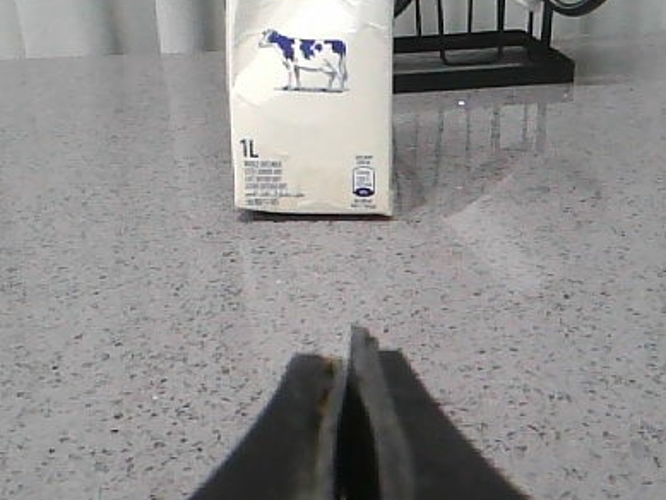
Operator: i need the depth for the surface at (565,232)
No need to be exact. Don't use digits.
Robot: Three hundred seventy millimetres.
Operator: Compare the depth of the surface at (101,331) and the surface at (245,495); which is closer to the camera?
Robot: The surface at (245,495).
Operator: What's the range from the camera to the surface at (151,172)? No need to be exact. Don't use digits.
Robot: Four hundred sixty-eight millimetres.
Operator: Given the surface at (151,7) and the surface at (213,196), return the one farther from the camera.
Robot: The surface at (151,7).
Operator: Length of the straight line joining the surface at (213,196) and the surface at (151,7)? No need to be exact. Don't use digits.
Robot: Three hundred ninety millimetres.
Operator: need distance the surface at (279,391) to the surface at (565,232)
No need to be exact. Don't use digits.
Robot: Two hundred eighty-six millimetres.
